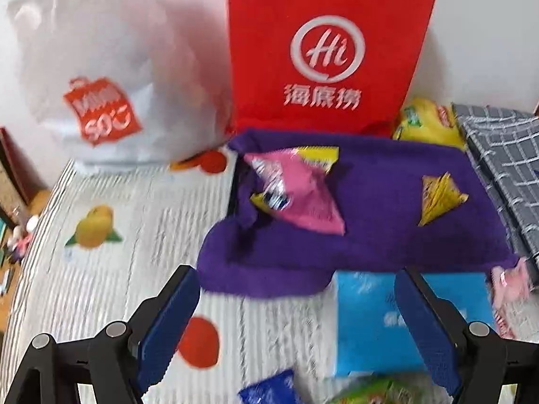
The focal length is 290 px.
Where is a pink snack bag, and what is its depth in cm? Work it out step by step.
Pixel: (295, 195)
Edge pixels: (287, 149), (300, 227)
Apparent size = √((300 - 287)² + (227 - 149)²) = 79 px
True size ≈ 8.5 cm
Depth = focal length · true size / apparent size = 290 · 8.5 / 79 = 31.2 cm
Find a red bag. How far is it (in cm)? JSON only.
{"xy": [327, 30], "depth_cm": 28.2}
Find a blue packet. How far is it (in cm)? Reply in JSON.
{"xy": [272, 400], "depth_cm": 19.0}
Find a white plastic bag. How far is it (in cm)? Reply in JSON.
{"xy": [111, 77], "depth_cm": 23.9}
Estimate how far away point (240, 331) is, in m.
0.241
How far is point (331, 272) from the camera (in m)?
0.256
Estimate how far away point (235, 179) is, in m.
0.319
